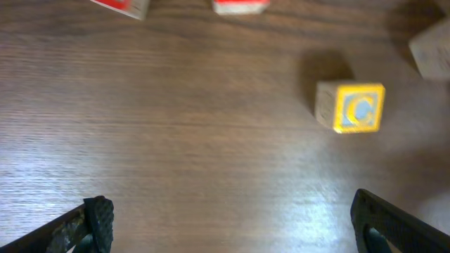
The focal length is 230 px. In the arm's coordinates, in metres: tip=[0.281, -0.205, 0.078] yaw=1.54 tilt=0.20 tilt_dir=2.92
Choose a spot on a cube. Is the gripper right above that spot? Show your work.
Cube: pixel (430, 44)
Going straight down, the gripper lands at: (220, 140)
Error right in the image ≈ 0.138 m
Error up in the image ≈ 0.072 m
Image right, in the arm's axes = (cos(yaw), sin(yaw)) = (cos(1.54), sin(1.54)) = (0.031, 1.000)
Image up, in the arm's axes = (-sin(yaw), cos(yaw)) = (-1.000, 0.031)
Move = error right × image right + error up × image up = 0.138 × (0.031, 1.000) + 0.072 × (-1.000, 0.031) = (-0.068, 0.140) m
Goal = tip + move = (0.281, -0.205) + (-0.068, 0.140) = (0.213, -0.065) m
Distance to move = √((-0.068)² + 0.140²) = 0.156 m
Lined up (within 0.02 m)? 0.156 ≥ 0.02, so no
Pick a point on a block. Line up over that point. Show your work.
Block: pixel (349, 99)
Going straight down, the gripper lands at: (220, 140)
Error right in the image ≈ 0.081 m
Error up in the image ≈ 0.038 m
Image right, in the arm's axes = (cos(yaw), sin(yaw)) = (cos(1.54), sin(1.54)) = (0.031, 1.000)
Image up, in the arm's axes = (-sin(yaw), cos(yaw)) = (-1.000, 0.031)
Move = error right × image right + error up × image up = 0.081 × (0.031, 1.000) + 0.038 × (-1.000, 0.031) = (-0.035, 0.082) m
Goal = tip + move = (0.281, -0.205) + (-0.035, 0.082) = (0.246, -0.123) m
Distance to move = √((-0.035)² + 0.082²) = 0.089 m
Lined up already (within 0.02 m)? 0.089 ≥ 0.02, so no
